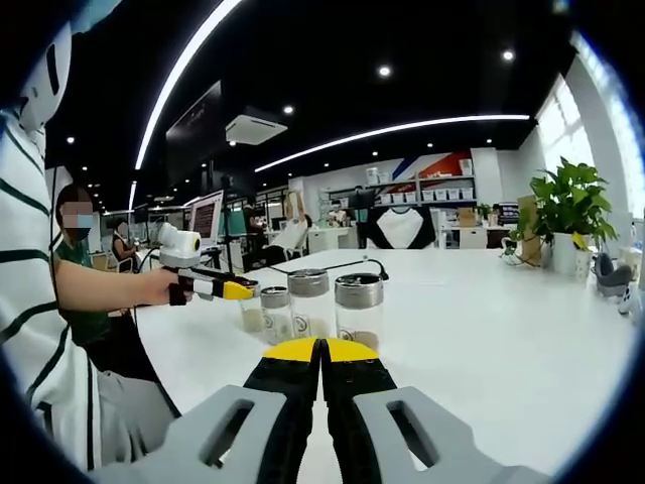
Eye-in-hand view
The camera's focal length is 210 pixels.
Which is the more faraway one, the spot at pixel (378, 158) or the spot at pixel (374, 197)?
the spot at pixel (378, 158)
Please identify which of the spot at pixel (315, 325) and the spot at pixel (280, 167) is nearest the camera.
the spot at pixel (315, 325)
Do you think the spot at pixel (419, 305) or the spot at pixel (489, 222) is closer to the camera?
the spot at pixel (419, 305)
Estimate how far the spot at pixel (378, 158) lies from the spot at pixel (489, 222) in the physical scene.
about 3.63 metres
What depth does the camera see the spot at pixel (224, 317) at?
about 0.41 metres
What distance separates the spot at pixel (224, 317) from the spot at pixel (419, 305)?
about 0.42 metres
